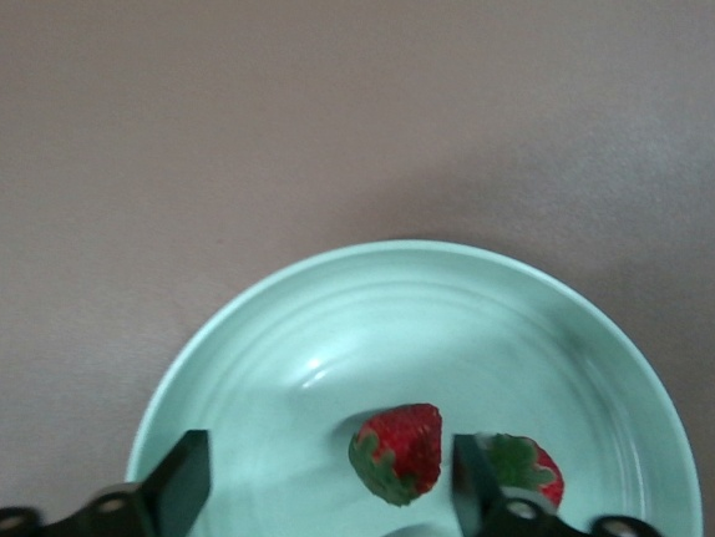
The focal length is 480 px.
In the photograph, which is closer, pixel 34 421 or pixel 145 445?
pixel 145 445

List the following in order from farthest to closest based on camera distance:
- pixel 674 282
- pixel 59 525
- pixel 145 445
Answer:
pixel 674 282
pixel 145 445
pixel 59 525

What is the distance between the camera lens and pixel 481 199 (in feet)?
0.622

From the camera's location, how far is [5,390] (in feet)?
0.631

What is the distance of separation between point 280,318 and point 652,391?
5.16 inches

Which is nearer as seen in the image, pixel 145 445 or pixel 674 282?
pixel 145 445

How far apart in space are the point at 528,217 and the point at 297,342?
102 mm

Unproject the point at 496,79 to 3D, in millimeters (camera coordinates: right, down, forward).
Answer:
(55, -74, 191)

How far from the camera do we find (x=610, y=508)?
0.174m

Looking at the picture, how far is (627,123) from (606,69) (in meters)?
0.023

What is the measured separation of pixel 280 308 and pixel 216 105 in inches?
3.39

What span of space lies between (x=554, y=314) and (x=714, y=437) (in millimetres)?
89

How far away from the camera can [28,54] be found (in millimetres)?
196

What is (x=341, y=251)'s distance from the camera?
0.163 m

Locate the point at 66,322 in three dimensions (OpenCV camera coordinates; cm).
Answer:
(-11.7, 2.2, 19.3)

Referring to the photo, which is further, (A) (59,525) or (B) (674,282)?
(B) (674,282)

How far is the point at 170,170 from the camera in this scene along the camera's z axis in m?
0.193

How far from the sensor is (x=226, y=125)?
193mm

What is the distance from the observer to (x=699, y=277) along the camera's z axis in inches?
7.35

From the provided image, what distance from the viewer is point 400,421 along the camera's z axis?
16.5cm

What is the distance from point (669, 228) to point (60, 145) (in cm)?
24.4

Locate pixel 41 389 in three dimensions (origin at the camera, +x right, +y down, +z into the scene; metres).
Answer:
(-0.127, 0.049, 0.192)

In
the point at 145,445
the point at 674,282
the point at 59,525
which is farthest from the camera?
the point at 674,282
